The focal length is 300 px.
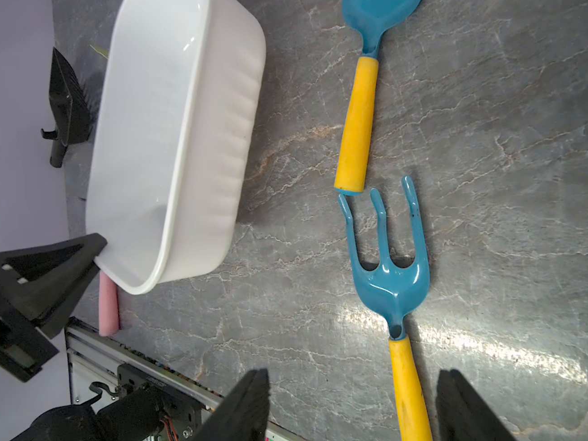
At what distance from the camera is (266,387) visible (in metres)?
0.098

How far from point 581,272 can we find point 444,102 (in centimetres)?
14.2

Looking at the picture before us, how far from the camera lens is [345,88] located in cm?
26.1

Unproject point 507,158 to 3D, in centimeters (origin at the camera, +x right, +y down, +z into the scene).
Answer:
(14.7, -4.0, 18.6)

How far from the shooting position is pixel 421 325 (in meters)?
0.234

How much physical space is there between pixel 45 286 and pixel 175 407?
0.873ft

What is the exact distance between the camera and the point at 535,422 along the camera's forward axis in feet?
0.610

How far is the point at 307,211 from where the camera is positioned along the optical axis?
0.974 ft

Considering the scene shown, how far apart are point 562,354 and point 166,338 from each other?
465mm

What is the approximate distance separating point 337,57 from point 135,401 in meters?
0.483

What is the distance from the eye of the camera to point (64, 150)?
618 mm

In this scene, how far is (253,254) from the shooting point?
1.135ft

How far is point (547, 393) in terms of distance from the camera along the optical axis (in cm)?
18.0

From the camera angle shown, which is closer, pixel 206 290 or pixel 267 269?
pixel 267 269

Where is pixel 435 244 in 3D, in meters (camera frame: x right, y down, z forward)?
(0.111, 0.017, 0.222)

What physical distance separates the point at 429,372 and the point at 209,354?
28.0cm

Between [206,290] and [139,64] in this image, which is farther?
[206,290]

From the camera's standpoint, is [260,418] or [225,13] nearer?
[260,418]

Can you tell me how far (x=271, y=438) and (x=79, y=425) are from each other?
0.747ft

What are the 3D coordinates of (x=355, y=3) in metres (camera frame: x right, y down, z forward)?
(0.052, -0.165, 0.241)

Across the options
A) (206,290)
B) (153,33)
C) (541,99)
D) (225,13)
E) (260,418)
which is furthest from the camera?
(206,290)

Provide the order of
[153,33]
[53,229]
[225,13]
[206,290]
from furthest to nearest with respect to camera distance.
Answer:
[53,229], [206,290], [153,33], [225,13]

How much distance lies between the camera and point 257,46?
0.819ft
